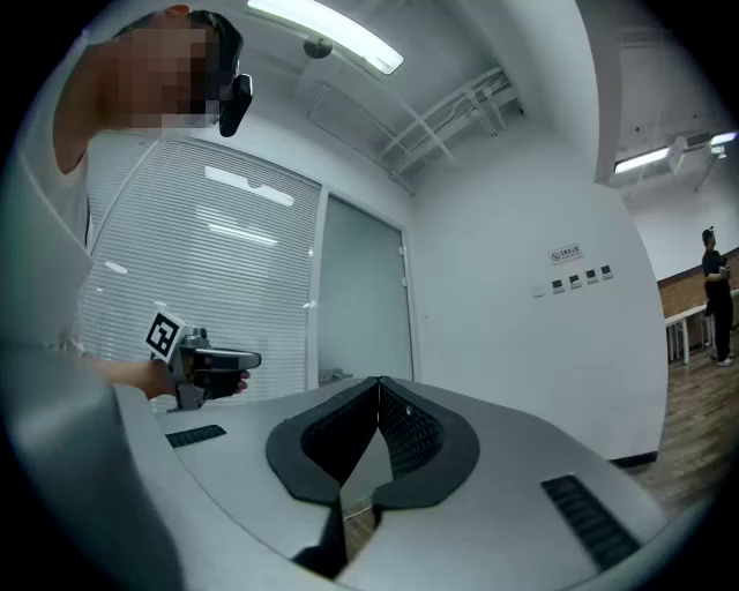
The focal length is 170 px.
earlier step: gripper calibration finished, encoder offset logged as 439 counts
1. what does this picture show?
A wide-angle gripper view of an office-like room, with a headset-wearing person on the left holding a device with a square marker.
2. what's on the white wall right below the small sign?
a row of switches or small panels
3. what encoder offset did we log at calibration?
439 counts
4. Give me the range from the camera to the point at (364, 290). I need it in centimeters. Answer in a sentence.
The camera is 126.3 centimeters from the point at (364, 290).
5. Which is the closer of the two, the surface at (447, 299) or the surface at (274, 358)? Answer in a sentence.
That would be the surface at (274, 358).
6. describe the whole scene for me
A fisheye view looks out over a grey gripper with black textured jaws into a white-walled room with blinds behind glass and a frosted door. A person wearing a headset is close by on the left with a handheld device that has a black-and-white marker on it. Another person in dark clothes stands in the background on the right, near a white table.
